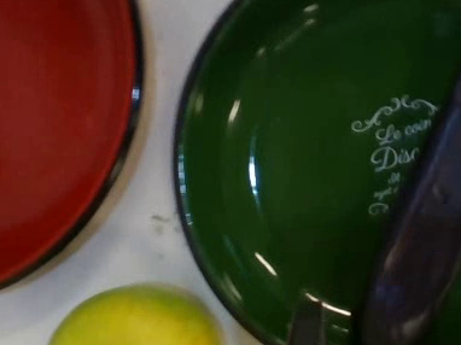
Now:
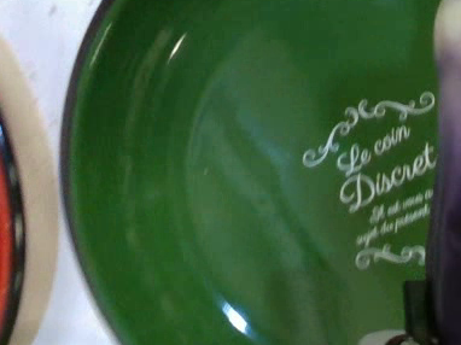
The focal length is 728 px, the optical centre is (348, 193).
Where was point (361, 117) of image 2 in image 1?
[402, 106]
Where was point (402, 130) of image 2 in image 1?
[427, 122]
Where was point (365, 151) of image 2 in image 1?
[397, 131]
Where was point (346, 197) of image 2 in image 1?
[375, 160]
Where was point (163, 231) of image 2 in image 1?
[238, 157]
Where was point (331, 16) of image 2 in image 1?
[396, 33]
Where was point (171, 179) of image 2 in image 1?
[254, 122]
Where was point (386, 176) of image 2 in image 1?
[408, 152]
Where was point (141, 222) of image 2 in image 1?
[225, 146]
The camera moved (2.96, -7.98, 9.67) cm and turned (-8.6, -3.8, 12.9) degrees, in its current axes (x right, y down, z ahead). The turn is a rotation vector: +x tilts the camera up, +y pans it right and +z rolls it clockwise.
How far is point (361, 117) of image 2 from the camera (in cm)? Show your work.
In image 1: (402, 106)
Lens distortion: small
Without the rotation = (402, 106) rotated by (8.6, 3.8, -12.9) degrees = (419, -24)
Shift in y = -24 - 117 = -141 px
Pixels from centre = -24 - 193 = -217 px
Depth = (focal length · move down - pixels from centre · move ahead) / shift = (728 · (-7.98) - (-217) · 9.67) / (-141) = (-5809.44 - (-2098.39)) / (-141) = -3711.05 / (-141) = 26.3 cm
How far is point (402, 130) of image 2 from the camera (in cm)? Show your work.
In image 1: (427, 122)
Lens distortion: small
Without the rotation = (427, 122) rotated by (8.6, 3.8, -12.9) degrees = (448, -13)
Shift in y = -13 - 130 = -143 px
Pixels from centre = -13 - 193 = -206 px
Depth = (focal length · move down - pixels from centre · move ahead) / shift = (728 · (-7.98) - (-206) · 9.67) / (-143) = (-5809.44 - (-1992.02)) / (-143) = -3817.42 / (-143) = 26.7 cm
